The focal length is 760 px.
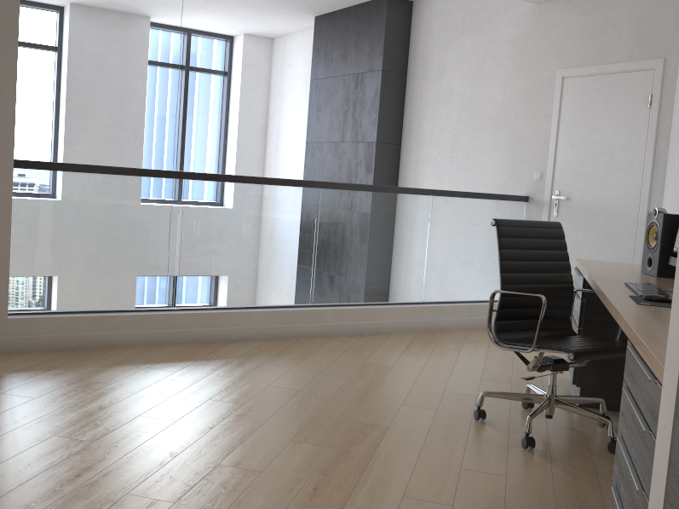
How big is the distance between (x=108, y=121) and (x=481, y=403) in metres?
7.22

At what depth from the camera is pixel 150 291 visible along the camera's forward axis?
4.78m

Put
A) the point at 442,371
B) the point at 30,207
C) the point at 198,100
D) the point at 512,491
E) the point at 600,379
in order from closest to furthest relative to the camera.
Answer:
1. the point at 512,491
2. the point at 600,379
3. the point at 30,207
4. the point at 442,371
5. the point at 198,100

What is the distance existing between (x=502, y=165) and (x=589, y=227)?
1.11 meters

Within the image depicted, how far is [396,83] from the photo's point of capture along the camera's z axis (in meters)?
7.79

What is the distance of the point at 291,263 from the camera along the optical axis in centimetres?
529

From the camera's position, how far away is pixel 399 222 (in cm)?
573

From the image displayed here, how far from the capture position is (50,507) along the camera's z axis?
245cm

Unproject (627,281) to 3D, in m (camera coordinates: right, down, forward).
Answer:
(1.35, 0.13, 3.57)

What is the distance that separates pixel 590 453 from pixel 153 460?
1.90 metres

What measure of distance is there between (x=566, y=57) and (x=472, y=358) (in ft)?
8.62

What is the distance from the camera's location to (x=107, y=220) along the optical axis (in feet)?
15.1

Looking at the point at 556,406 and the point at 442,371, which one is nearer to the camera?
the point at 556,406

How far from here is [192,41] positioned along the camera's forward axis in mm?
10390

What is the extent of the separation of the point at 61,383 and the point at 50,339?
2.23 feet

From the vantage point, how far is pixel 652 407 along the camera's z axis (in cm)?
187

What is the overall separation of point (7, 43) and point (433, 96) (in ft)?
14.4

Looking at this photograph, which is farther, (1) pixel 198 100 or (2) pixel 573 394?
(1) pixel 198 100

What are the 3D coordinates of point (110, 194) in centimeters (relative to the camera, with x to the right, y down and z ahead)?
(-140, -36, 458)

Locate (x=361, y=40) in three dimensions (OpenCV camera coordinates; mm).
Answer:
(235, -2273, 8000)

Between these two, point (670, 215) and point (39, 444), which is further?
point (670, 215)

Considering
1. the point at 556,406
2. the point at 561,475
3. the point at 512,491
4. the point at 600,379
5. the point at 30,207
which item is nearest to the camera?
the point at 512,491

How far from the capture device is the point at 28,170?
4.32m
